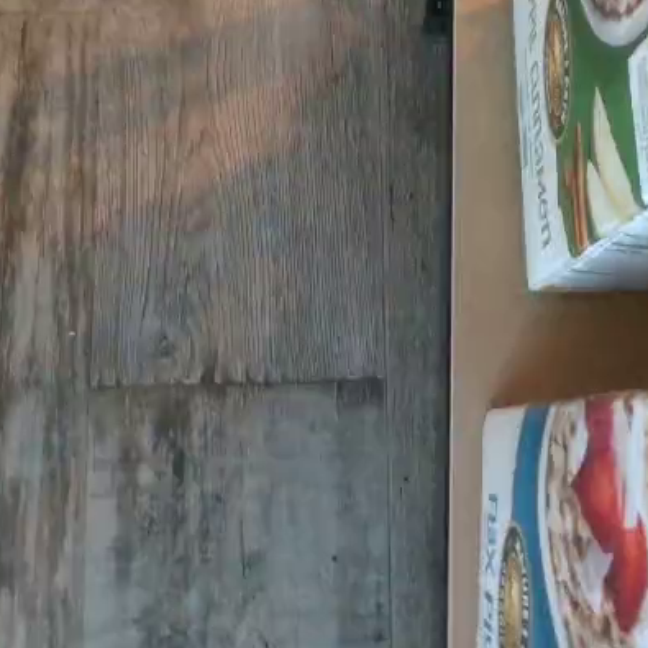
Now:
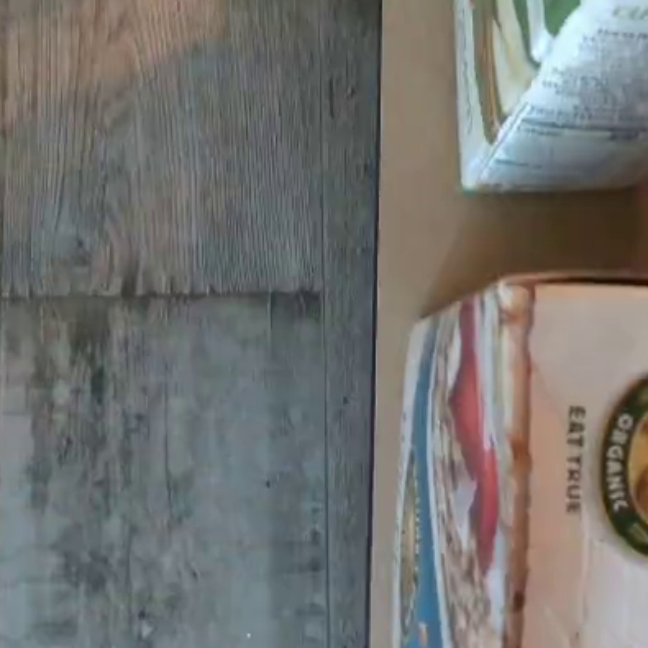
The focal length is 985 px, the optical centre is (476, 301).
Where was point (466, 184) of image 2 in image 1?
[533, 286]
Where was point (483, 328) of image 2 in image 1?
[628, 428]
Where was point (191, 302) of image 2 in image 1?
[264, 389]
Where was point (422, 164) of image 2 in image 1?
[490, 268]
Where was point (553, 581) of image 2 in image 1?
out of view
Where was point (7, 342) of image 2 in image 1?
[94, 428]
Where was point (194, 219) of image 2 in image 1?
[267, 313]
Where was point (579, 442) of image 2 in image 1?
out of view
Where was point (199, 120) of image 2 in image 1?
[272, 224]
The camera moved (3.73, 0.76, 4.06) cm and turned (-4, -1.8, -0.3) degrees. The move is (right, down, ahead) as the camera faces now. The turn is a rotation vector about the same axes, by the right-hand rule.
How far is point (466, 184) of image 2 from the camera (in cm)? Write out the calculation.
In image 1: (533, 286)
Lens distortion: small
Without the rotation = (533, 286) rotated by (4, 1.8, 0.3) degrees = (565, 217)
Disparity in x = 565 − 466 = 99 px
Pixels from centre = 565 − 476 = 89 px
Depth = (focal length × move right − pixels from centre × move ahead) ÷ disparity = (985 × 3.73 − 89 × 4.06) ÷ 99 = (3674.05 − 361.34) ÷ 99 = 3312.71 ÷ 99 = 33.5 cm
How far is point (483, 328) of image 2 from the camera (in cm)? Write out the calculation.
In image 1: (628, 428)
Lens distortion: small
Without the rotation = (628, 428) rotated by (4, 1.8, 0.3) degrees = (658, 360)
Disparity in x = 658 − 483 = 175 px
Pixels from centre = 658 − 476 = 182 px
Depth = (focal length × move right − pixels from centre × move ahead) ÷ disparity = (985 × 3.73 − 182 × 4.06) ÷ 175 = (3674.05 − 738.92) ÷ 175 = 2935.13 ÷ 175 = 16.8 cm
